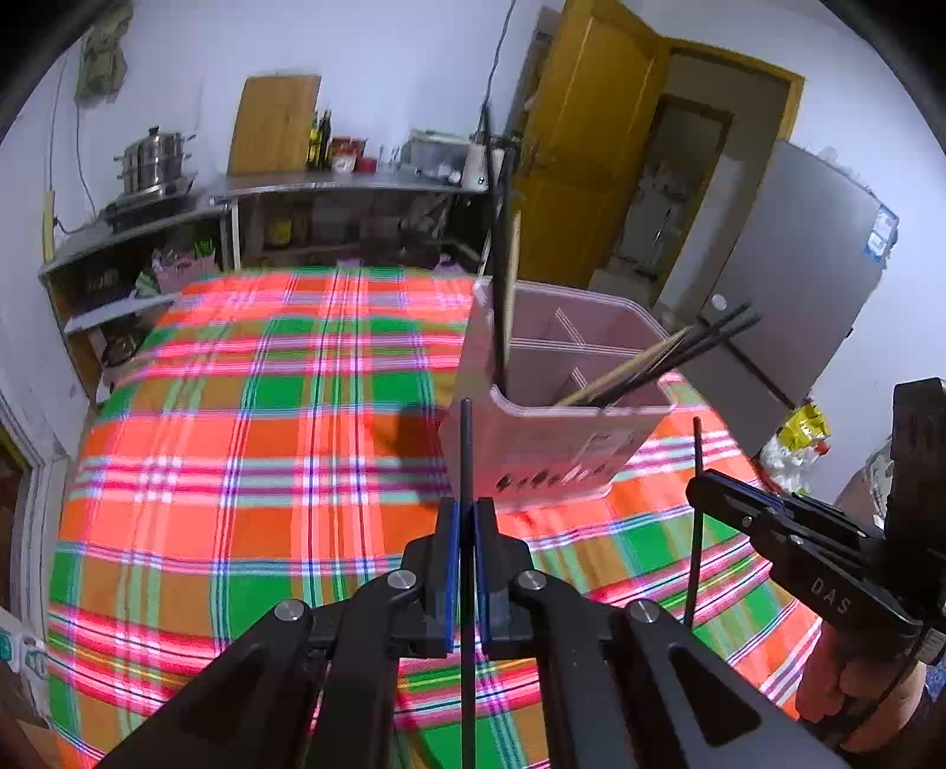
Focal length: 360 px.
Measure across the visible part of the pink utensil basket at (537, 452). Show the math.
Real size ≈ 17.5 cm
Opposite edges: (536, 505), (586, 291)
Apparent size = √((586 - 536)² + (505 - 291)²) = 220 px
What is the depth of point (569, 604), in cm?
6.9
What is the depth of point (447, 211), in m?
1.58
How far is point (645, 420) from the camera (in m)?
0.23
